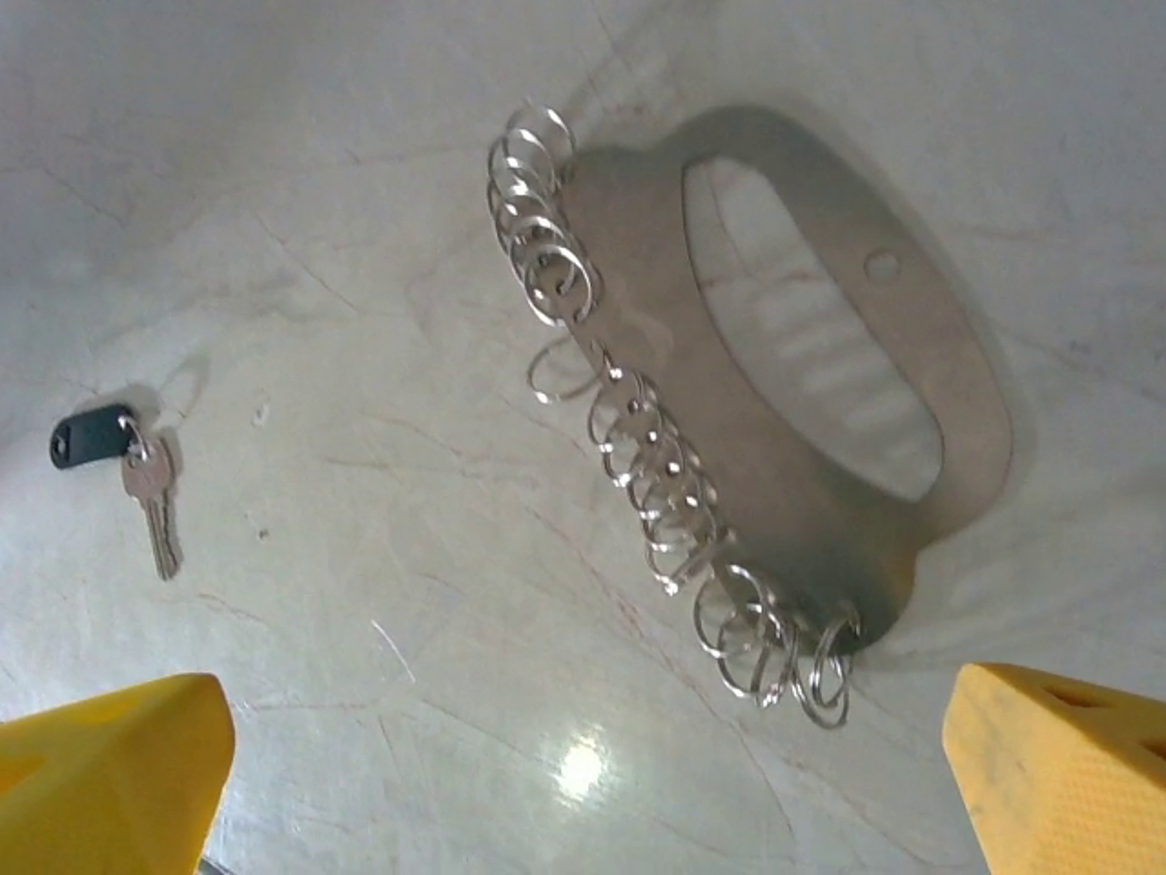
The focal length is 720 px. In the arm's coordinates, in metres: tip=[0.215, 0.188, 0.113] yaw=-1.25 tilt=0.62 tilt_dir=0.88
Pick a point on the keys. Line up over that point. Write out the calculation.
Keys: at (128, 465)
Where the gripper would land: (724, 593)
Error right in the image ≈ -0.228 m
Error up in the image ≈ 0.039 m
Image right, in the arm's axes = (cos(yaw), sin(yaw)) = (cos(-1.25), sin(-1.25)) = (0.315, -0.949)
Image up, in the arm's axes = (-sin(yaw), cos(yaw)) = (0.949, 0.315)
Move = error right × image right + error up × image up = -0.228 × (0.315, -0.949) + 0.039 × (0.949, 0.315) = (-0.035, 0.229) m
Target = tip + move = (0.215, 0.188) + (-0.035, 0.229) = (0.180, 0.417) m
Distance to move = √((-0.035)² + 0.229²) = 0.232 m
Lined up already (within 0.02 m)? 0.232 ≥ 0.02, so no
